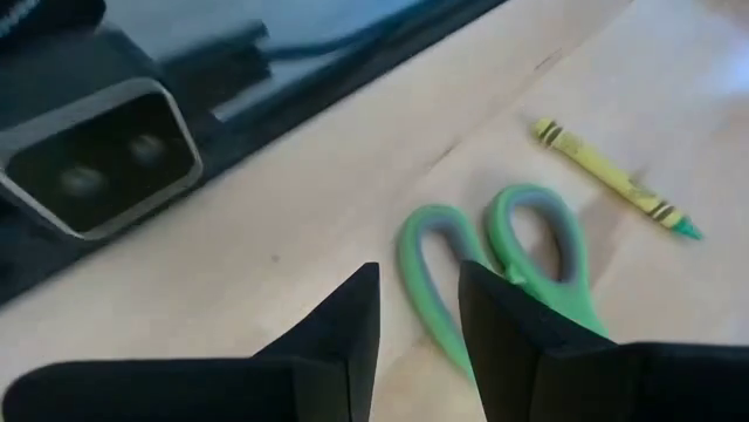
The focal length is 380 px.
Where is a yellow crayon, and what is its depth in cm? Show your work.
Location: (555, 136)
Opposite edges: (536, 124), (701, 236)
Size in the image = sqrt((701 - 536)^2 + (236 - 124)^2) = 199 px
Actual size: about 8.9 cm
Depth = focal length * actual size / size in the image = 380 * 8.9 / 199 = 17.0 cm
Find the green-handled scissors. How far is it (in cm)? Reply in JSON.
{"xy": [563, 293], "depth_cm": 13.7}
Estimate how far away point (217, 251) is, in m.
0.13
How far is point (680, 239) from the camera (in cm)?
17.0
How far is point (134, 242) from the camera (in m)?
0.13
